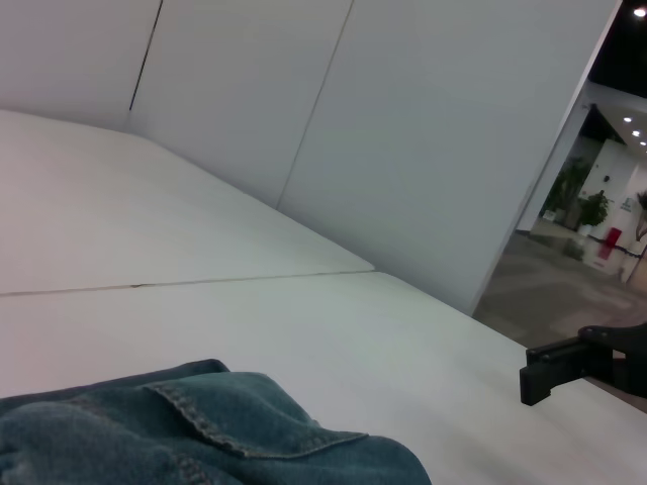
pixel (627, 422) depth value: 66.2 cm
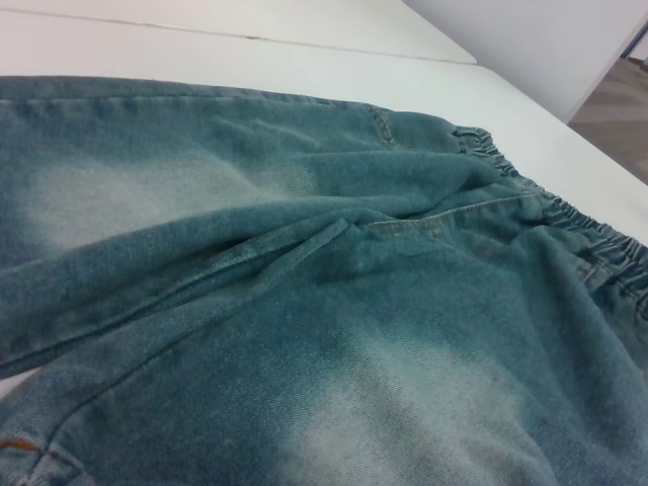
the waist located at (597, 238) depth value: 47.6 cm
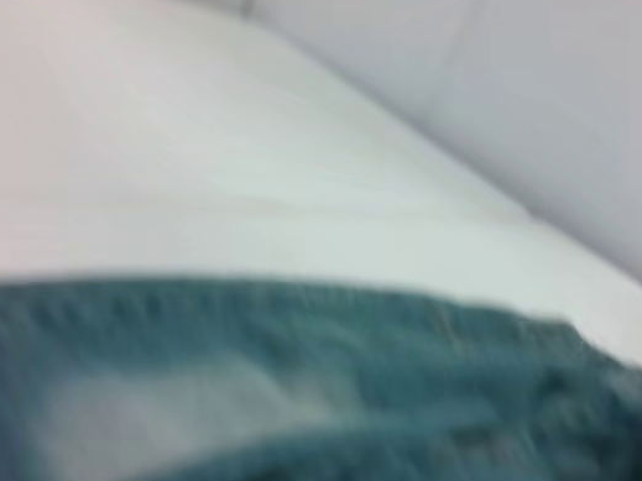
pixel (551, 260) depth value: 80.1 cm
